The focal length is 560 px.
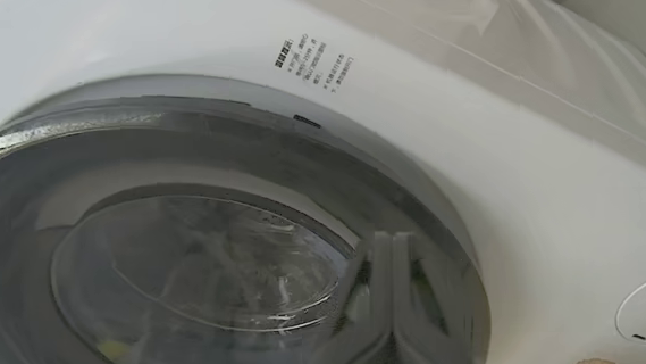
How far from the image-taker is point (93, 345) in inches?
21.49

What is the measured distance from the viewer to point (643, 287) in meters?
0.465

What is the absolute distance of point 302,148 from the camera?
0.340 meters

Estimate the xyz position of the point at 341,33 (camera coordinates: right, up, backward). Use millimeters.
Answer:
(12, 92, -343)

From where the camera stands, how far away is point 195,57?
1.194ft

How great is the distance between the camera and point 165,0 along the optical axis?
1.118ft

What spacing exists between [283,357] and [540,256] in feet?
0.899

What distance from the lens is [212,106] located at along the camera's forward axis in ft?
1.099

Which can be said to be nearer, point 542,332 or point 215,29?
point 215,29

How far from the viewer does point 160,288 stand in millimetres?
540

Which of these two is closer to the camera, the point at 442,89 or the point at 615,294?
the point at 442,89

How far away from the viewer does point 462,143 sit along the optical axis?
38.8cm

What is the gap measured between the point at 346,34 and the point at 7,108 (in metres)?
0.240

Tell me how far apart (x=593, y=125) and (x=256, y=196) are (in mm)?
251

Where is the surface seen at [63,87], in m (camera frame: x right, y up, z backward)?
(-0.173, 0.063, -0.384)

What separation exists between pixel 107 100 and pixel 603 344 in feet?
1.573

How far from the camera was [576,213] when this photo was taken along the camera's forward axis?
0.419m

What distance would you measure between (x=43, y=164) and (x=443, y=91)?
0.870 feet

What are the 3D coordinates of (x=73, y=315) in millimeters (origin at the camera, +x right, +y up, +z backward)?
(-222, -119, -522)

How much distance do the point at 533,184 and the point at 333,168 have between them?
16.1cm
